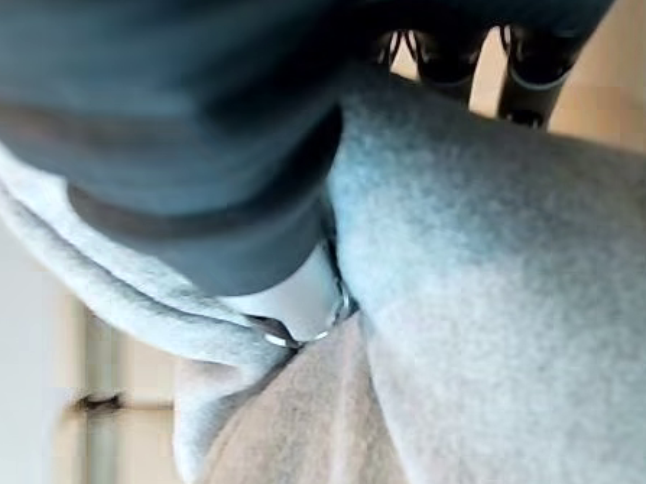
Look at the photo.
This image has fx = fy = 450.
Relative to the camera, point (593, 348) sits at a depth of 7.8 cm.
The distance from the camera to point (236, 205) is 7.0 cm.
